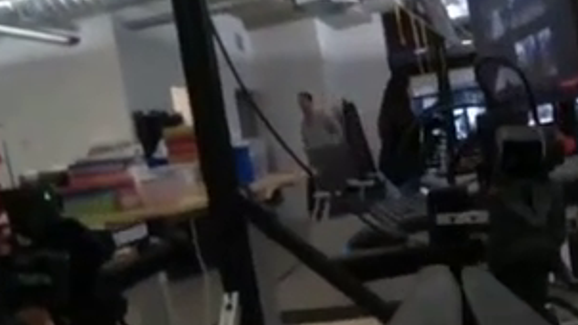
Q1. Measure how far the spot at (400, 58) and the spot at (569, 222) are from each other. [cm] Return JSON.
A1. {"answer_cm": 441.2}

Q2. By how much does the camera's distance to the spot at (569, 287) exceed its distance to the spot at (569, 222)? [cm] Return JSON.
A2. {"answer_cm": 16.7}

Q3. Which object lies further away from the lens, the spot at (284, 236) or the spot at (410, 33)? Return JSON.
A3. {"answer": "spot at (410, 33)"}

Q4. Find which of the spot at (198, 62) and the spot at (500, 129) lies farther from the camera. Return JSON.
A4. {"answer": "spot at (198, 62)"}

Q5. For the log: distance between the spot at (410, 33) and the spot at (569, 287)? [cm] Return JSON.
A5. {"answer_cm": 433.5}

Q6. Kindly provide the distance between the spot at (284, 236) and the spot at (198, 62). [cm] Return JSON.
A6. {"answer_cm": 24.1}

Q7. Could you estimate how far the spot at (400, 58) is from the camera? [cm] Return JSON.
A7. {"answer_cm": 485.5}

